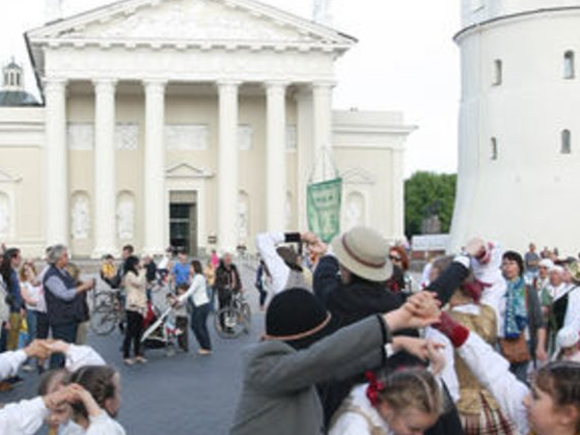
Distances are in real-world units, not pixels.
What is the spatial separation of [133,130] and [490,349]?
46684 mm

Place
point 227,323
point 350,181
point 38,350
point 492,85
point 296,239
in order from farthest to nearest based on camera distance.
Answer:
point 350,181
point 492,85
point 227,323
point 296,239
point 38,350

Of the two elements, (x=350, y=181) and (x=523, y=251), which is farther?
(x=350, y=181)

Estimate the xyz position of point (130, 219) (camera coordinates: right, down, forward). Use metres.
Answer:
(-9.30, 0.11, 48.13)

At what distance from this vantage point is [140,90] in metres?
48.7

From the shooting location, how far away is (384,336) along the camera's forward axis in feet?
9.69

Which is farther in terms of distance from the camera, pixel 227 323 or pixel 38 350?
pixel 227 323

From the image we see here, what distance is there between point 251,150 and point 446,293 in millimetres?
45564

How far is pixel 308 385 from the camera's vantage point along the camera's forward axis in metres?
3.02

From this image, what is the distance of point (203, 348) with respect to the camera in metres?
15.7

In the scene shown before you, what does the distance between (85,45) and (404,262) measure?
3865 centimetres

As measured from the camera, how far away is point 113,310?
753 inches

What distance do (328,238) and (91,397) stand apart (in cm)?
1218

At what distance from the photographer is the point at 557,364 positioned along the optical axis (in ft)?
11.2

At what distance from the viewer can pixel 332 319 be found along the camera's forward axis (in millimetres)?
3804

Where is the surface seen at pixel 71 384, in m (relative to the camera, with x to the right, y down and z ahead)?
(-0.91, 0.70, 3.41)

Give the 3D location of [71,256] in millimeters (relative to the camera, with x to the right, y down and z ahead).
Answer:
(-11442, 2052, 42930)

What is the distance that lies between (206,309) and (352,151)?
36.5 metres

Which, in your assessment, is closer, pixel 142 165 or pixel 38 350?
pixel 38 350

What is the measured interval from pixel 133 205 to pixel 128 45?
30.5 ft

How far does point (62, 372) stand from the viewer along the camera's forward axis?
3.66 metres

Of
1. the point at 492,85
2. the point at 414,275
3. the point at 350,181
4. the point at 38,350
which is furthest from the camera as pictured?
the point at 350,181

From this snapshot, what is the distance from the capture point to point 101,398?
3.55 meters
